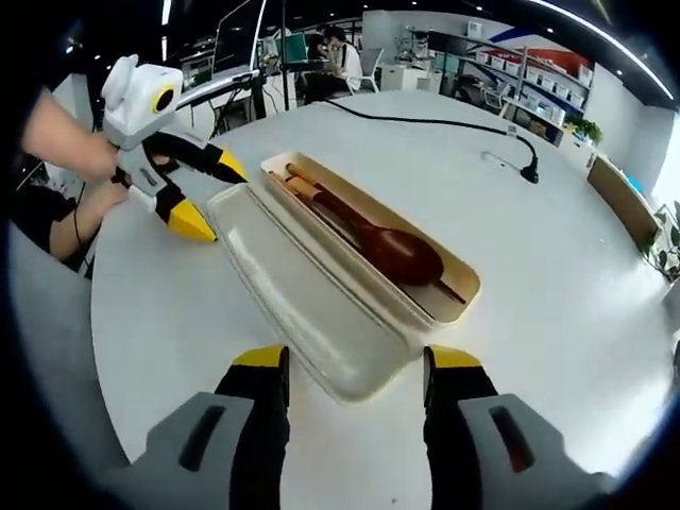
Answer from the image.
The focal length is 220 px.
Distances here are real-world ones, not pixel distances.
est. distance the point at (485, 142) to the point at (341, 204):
39.8 cm.
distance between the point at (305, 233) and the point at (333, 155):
15.7 cm.
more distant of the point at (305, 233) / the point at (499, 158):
The point at (499, 158).
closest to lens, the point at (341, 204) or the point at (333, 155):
The point at (341, 204).
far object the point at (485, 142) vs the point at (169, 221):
The point at (485, 142).
